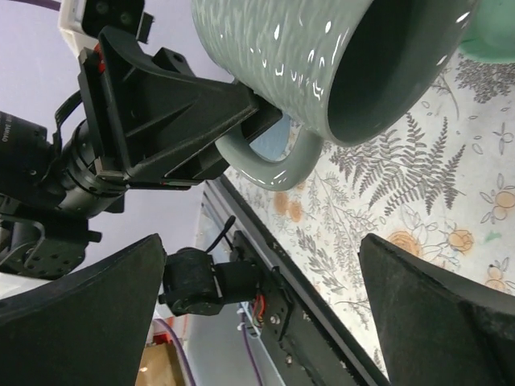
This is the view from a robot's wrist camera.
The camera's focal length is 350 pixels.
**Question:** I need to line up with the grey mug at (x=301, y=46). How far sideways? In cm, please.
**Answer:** Best guess: 1.4 cm to the right.

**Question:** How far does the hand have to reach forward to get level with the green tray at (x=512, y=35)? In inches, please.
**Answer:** I'd say 5.7 in.

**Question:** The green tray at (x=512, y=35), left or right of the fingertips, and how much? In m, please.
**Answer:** 0.163 m to the right, more or less.

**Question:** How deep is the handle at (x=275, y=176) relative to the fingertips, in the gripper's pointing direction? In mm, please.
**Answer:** Approximately 32 mm.

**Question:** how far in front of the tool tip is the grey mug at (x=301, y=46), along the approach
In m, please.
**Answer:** Approx. 0.034 m.

